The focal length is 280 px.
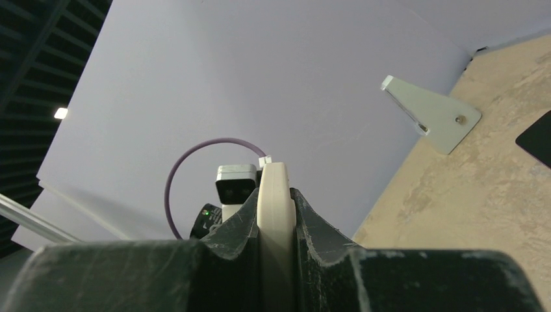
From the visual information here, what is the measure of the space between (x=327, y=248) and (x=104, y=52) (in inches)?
38.39

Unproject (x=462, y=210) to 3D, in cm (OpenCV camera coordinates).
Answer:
(31.8, 8.9, 48.7)

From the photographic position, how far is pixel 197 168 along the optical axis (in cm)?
85.9

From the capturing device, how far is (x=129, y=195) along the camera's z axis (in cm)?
90.1

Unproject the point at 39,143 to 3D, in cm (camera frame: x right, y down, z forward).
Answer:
(-238.9, -16.4, 275.6)

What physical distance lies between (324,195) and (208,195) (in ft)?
1.165

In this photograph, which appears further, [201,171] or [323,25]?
[201,171]

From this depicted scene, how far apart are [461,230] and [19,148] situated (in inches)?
135.00

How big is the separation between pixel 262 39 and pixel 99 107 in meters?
0.539

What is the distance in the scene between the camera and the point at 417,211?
0.594 metres

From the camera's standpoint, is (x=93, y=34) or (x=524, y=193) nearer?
(x=524, y=193)

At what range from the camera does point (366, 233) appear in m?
0.726

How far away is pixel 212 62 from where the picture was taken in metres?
0.803

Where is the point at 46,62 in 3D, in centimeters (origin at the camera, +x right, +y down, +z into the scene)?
(-194.8, -81.3, 231.5)

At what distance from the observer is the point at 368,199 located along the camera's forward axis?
834 millimetres

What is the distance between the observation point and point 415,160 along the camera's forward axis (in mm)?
708

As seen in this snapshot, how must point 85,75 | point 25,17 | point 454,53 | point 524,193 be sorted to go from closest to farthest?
point 524,193 < point 454,53 < point 85,75 < point 25,17

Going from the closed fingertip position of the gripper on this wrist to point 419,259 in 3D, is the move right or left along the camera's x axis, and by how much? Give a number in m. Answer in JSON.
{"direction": "right", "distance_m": 0.019}

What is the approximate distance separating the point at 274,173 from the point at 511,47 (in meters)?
0.753

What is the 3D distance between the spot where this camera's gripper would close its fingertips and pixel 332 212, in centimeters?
72.6

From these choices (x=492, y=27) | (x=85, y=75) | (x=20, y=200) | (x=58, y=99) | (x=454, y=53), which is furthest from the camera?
(x=20, y=200)

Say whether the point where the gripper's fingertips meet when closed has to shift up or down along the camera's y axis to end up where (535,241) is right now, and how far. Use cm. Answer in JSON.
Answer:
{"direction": "down", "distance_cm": 7.8}

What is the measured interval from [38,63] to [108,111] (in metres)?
2.098

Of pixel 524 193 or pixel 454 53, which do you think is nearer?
pixel 524 193

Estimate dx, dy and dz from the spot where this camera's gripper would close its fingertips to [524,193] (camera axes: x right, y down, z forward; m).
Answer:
(0.357, 0.023, 0.257)

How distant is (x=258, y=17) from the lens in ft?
2.530

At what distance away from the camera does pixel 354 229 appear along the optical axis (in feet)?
2.782
